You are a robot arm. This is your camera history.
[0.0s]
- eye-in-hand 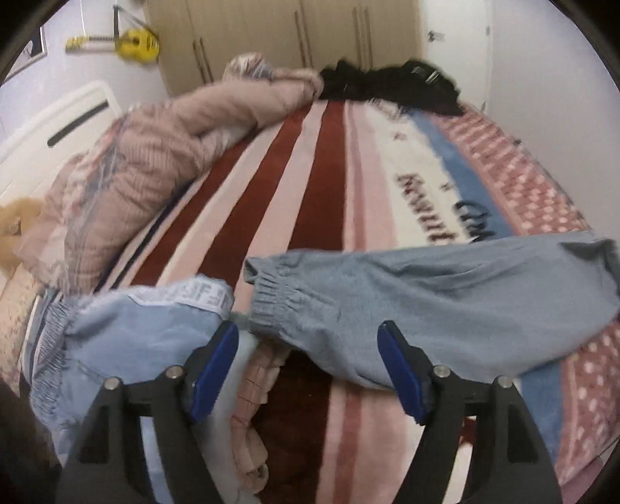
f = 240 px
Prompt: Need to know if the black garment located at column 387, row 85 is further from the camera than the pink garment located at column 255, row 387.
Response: Yes.

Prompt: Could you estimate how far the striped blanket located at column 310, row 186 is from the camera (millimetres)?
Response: 427

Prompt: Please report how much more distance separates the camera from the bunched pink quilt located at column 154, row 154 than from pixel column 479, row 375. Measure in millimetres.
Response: 254

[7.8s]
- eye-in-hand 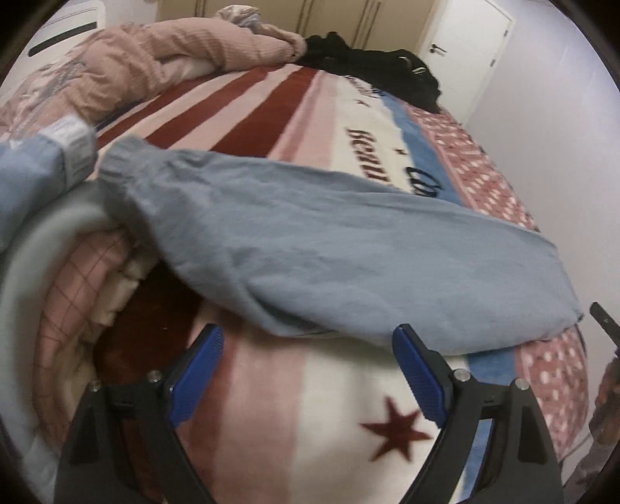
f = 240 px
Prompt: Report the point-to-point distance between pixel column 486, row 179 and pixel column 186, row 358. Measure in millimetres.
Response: 606

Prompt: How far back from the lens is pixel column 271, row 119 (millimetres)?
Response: 333

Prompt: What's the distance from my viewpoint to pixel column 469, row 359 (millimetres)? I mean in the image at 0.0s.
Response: 177

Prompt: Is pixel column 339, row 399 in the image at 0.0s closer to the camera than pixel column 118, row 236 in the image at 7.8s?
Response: No.

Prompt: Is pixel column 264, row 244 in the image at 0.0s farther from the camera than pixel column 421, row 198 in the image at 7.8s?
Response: Yes.

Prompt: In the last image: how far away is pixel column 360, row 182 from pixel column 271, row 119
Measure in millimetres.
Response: 210

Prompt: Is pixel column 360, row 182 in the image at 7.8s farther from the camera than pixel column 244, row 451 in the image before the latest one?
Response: Yes.

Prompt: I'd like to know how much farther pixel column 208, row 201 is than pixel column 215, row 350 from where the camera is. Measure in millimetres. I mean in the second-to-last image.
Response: 381

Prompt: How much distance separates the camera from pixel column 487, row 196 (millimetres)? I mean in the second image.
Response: 348

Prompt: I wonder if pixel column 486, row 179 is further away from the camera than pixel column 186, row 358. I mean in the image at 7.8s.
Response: Yes.

